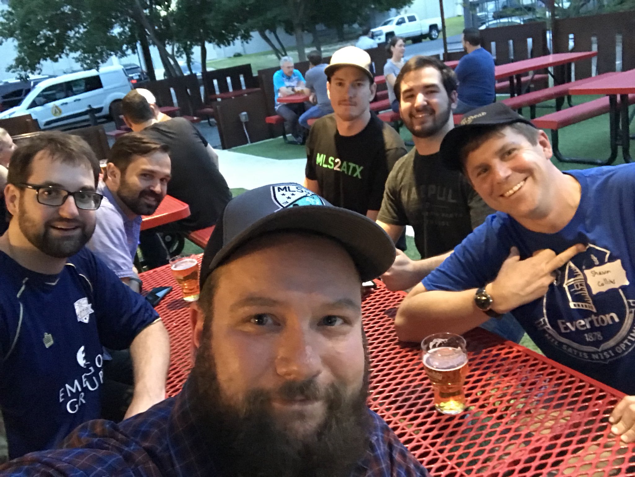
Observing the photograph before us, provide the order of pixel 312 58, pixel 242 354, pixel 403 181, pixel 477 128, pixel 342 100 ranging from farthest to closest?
pixel 312 58, pixel 342 100, pixel 403 181, pixel 477 128, pixel 242 354

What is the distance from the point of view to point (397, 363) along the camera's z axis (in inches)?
58.4

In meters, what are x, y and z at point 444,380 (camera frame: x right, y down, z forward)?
(0.30, 0.33, 1.25)

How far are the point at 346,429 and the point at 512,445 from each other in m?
0.45

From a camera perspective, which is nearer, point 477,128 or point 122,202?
point 477,128

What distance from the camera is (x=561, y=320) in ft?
5.00

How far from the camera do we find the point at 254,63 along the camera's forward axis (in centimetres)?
1239

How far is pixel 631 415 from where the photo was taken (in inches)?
41.6

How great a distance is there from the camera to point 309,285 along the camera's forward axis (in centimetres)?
87

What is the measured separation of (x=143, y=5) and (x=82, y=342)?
1222cm

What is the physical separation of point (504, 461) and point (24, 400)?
1260 millimetres

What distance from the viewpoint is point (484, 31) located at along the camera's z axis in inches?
406

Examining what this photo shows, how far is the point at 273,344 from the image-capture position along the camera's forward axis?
2.73 ft

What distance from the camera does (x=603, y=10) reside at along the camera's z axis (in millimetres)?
9117

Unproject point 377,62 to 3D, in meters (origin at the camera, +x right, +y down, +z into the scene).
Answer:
(1.28, -3.74, 11.31)

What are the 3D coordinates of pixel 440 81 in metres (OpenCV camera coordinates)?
(0.58, -0.74, 2.51)

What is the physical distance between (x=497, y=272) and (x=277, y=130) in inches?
352

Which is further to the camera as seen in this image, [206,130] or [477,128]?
[206,130]

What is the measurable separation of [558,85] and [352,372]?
8.53 meters

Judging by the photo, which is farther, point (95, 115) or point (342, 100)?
point (95, 115)

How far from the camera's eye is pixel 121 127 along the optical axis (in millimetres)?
11117

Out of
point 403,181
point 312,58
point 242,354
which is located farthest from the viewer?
point 312,58

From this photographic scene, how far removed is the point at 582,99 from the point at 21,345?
9.71 m
